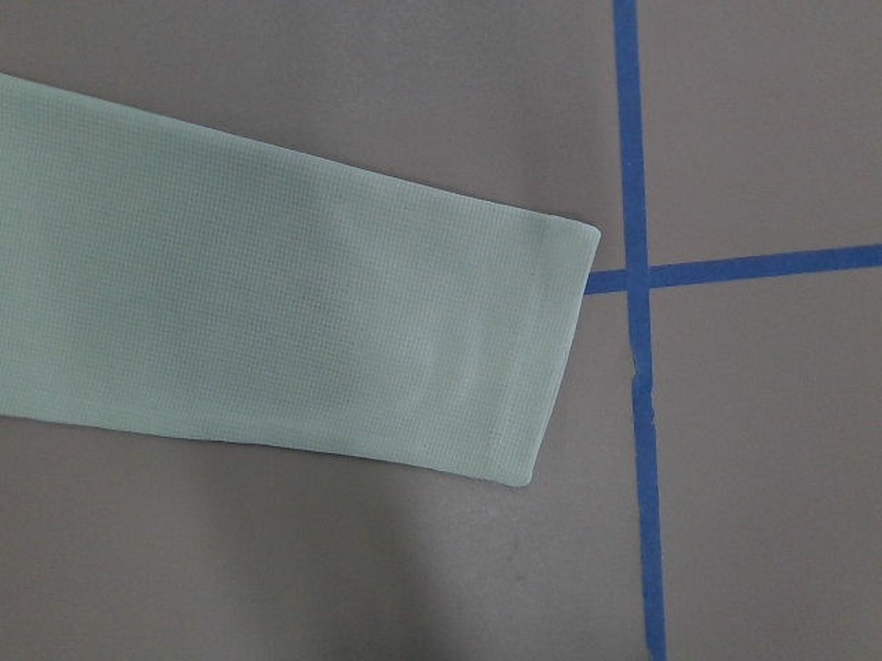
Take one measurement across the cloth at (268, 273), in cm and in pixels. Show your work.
Physical span ≈ 13.5 cm
Edges: (226, 440), (300, 153)
Span in the image = √((300 - 226)² + (440 - 153)²) = 296 px
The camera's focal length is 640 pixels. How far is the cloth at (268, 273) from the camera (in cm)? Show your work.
Depth = focal length × physical span / span in the image = 640 × 13.5 / 296 = 29.2 cm
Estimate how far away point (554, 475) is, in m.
0.303
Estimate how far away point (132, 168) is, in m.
0.279
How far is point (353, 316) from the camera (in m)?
0.289
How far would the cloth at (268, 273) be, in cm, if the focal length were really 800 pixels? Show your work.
Depth = focal length × physical span / span in the image = 800 × 13.5 / 296 = 36.5 cm
